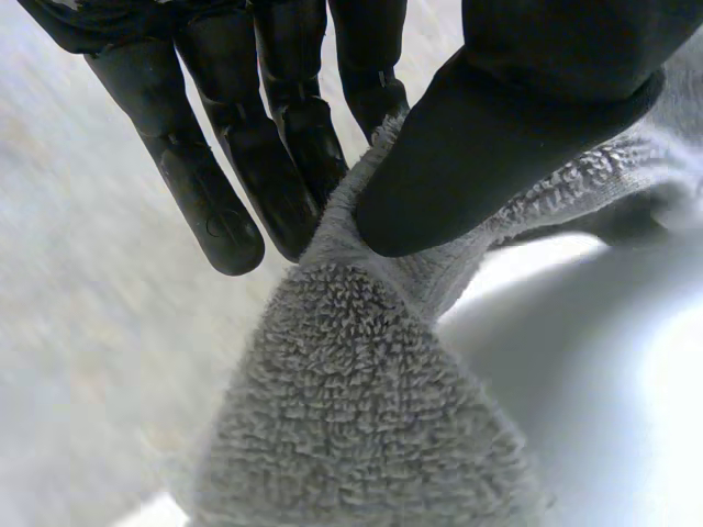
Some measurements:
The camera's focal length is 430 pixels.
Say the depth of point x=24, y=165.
43.9 cm
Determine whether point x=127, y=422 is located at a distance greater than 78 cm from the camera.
no
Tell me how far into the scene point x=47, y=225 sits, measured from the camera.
44.4 cm
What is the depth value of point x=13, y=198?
43.3 cm
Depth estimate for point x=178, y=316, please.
49.3 cm
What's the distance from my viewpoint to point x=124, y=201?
47.7 cm
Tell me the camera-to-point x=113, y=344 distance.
46.3 cm
